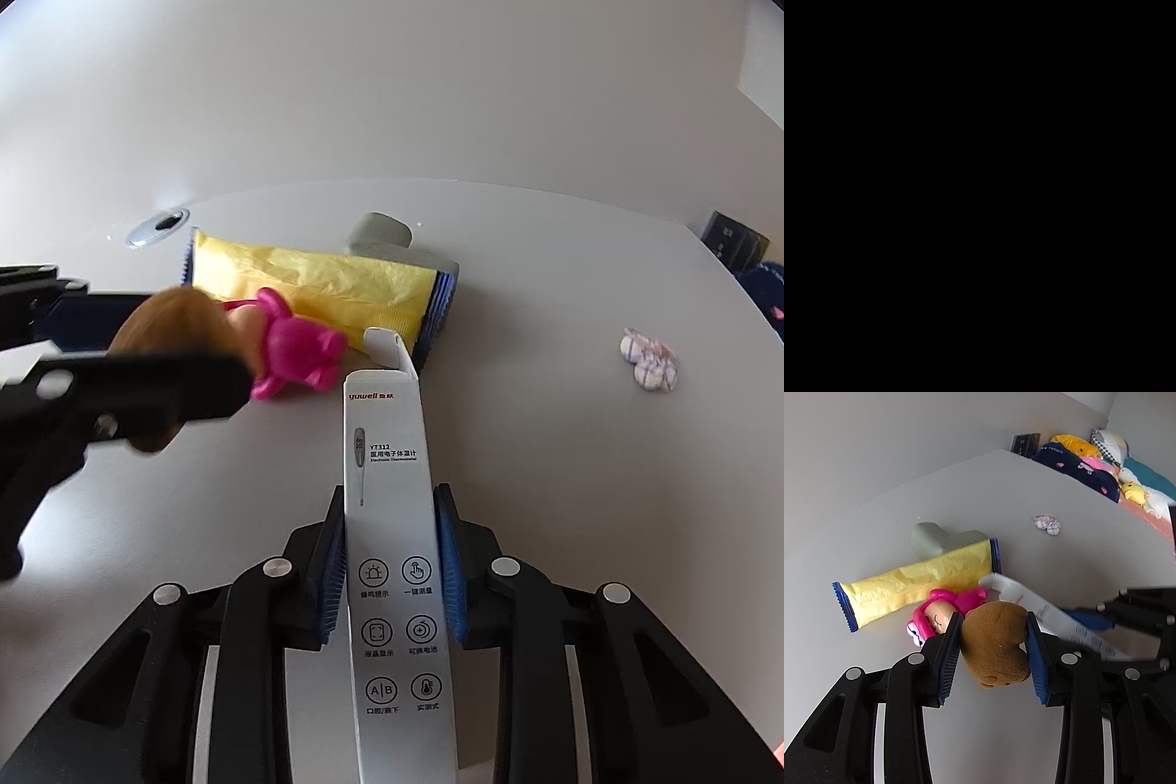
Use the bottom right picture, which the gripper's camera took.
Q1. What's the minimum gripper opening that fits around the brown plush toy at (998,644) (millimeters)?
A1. 30 mm

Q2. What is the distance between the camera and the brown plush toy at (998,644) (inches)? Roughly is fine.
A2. 4 in

